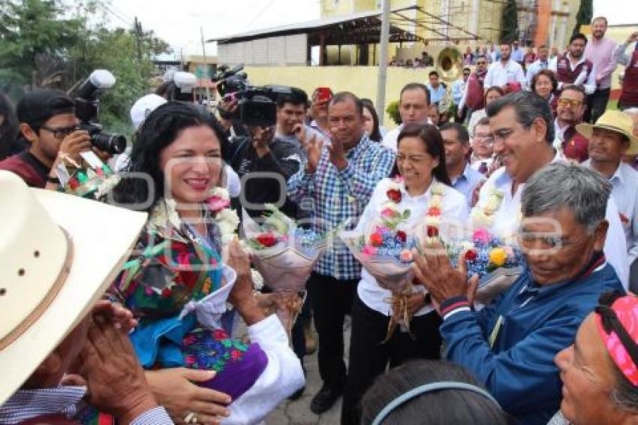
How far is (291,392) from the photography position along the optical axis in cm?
160

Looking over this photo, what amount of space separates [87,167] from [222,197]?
0.92 metres

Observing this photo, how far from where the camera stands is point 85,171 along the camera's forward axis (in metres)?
2.59

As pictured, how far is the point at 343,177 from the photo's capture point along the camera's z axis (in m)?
3.22

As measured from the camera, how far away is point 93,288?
1031 mm

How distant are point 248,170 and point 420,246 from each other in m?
1.77

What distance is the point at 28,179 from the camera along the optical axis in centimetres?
303

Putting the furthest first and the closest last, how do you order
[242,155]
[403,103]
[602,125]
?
1. [403,103]
2. [242,155]
3. [602,125]

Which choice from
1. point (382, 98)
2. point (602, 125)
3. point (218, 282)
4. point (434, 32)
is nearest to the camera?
point (218, 282)

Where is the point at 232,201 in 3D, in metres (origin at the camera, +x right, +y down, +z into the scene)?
(-0.74, -0.09, 4.19)

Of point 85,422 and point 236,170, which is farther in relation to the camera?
point 236,170

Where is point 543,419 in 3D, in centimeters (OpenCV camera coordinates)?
(77, 71, 167)

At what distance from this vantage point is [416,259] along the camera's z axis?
2133mm

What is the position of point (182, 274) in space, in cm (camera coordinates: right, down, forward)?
(-42, 19, 149)

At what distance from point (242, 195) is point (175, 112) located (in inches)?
67.8

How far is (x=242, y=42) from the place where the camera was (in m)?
29.4

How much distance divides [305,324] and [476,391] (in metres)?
3.33

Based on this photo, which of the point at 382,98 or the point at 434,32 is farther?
the point at 434,32

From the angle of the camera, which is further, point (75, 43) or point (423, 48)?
point (423, 48)

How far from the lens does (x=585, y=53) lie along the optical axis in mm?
8781

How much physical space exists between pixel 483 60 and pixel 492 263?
11025 millimetres

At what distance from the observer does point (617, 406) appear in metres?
1.14

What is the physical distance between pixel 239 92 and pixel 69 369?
8.95ft
